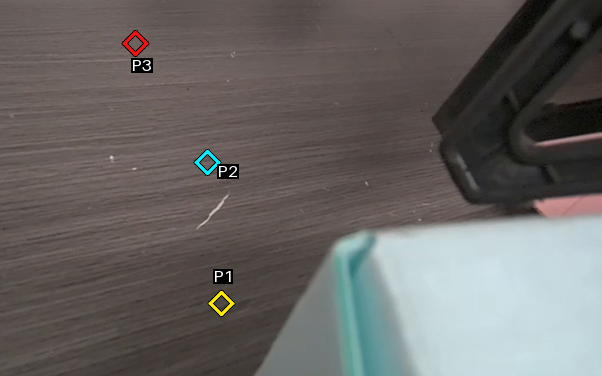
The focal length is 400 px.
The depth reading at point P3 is 9.8 inches.
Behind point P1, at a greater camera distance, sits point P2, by 1.8 inches.
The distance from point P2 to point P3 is 4.1 inches.
